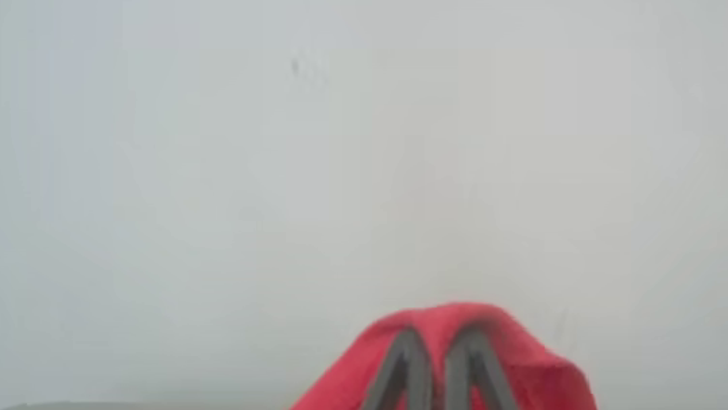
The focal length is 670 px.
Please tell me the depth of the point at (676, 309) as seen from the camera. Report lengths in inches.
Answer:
Approx. 19.2 in
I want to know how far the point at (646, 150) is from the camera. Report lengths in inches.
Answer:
Approx. 18.7 in
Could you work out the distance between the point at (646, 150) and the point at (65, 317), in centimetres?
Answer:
Approx. 69.5 cm
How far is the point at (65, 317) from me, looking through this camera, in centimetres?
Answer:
Approx. 84.1 cm
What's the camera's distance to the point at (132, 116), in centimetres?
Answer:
Approx. 69.7 cm
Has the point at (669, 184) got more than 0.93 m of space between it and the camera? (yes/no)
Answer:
No
